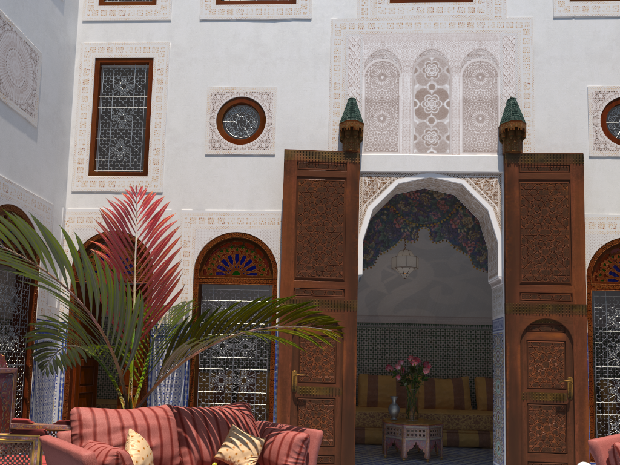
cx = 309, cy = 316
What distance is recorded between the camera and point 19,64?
11.5 ft

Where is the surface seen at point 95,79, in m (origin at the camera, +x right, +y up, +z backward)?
(-1.71, 1.90, -4.25)

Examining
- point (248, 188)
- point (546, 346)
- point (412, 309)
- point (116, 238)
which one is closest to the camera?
point (116, 238)

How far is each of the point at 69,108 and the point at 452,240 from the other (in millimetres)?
3223

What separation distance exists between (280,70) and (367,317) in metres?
3.01

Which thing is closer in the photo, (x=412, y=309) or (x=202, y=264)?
(x=202, y=264)

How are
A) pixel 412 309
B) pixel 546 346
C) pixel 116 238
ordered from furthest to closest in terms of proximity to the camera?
pixel 412 309, pixel 546 346, pixel 116 238

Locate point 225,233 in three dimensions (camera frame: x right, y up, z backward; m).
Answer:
(-0.65, 0.64, -4.08)

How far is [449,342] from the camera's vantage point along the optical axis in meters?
6.21

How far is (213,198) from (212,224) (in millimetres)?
212

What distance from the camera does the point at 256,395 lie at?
5.98 meters

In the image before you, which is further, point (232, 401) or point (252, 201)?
point (232, 401)

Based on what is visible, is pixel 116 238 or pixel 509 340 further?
pixel 509 340

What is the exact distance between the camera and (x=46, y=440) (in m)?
2.47

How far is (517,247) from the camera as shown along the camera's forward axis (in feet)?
12.8

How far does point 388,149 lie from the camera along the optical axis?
13.4ft

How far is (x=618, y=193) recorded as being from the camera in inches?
156

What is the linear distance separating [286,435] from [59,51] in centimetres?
337

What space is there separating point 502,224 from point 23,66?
354 centimetres

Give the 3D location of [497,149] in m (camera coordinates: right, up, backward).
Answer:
(1.43, 1.27, -4.04)

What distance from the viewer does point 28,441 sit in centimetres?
288

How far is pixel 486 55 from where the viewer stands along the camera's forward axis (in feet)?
13.5

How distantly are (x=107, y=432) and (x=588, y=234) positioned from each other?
11.7 ft
